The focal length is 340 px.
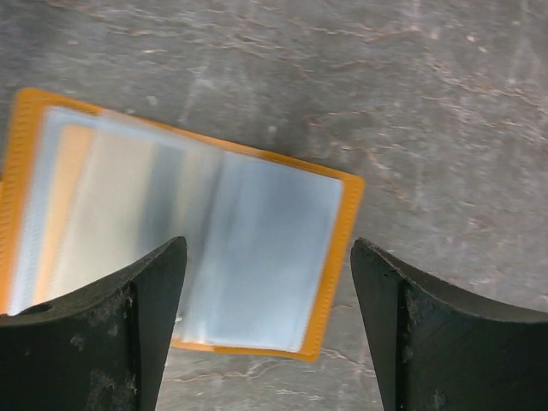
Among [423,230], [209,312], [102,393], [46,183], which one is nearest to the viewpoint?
[102,393]

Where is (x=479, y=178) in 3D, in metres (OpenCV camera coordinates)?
(0.130, -0.018, 0.209)

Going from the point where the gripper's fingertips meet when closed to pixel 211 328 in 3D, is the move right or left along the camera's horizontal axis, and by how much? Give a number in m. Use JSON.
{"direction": "left", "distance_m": 0.028}

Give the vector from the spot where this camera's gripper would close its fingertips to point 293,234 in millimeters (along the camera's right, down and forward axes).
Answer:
(13, -3, 26)

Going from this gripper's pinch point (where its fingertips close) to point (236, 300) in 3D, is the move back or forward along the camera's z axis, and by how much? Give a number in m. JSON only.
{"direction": "forward", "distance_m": 0.018}

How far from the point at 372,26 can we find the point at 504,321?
164 mm

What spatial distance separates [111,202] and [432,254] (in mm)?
183

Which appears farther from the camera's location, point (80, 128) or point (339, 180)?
point (339, 180)

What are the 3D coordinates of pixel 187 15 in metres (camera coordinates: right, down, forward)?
(-0.038, -0.085, 0.149)

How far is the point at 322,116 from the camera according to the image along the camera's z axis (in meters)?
0.17

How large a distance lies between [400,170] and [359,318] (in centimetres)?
9.0

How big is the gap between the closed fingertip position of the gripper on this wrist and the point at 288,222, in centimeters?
2.9

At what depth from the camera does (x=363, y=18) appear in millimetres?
172

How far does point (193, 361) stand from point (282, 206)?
0.305 ft

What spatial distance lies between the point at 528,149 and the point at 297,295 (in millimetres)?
180

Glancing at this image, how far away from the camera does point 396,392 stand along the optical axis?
99 mm

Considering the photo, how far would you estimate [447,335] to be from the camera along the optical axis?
0.230 ft

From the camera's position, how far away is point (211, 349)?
0.574 feet

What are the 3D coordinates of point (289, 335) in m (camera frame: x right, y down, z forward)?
(0.009, 0.070, 0.183)

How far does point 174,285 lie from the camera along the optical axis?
0.428 feet

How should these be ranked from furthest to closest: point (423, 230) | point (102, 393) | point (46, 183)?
1. point (423, 230)
2. point (46, 183)
3. point (102, 393)

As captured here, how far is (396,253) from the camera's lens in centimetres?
19.9

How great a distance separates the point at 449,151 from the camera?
19.9 cm

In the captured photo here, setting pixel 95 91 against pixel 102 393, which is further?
pixel 95 91

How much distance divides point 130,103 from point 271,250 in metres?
0.10

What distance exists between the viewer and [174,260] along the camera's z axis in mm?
131

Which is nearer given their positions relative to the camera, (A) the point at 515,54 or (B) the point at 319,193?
(B) the point at 319,193
